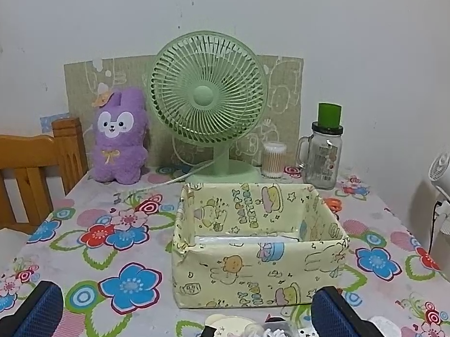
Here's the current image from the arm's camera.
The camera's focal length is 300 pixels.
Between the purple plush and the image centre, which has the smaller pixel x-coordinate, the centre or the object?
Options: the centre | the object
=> the object
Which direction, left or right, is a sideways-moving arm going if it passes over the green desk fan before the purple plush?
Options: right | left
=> left
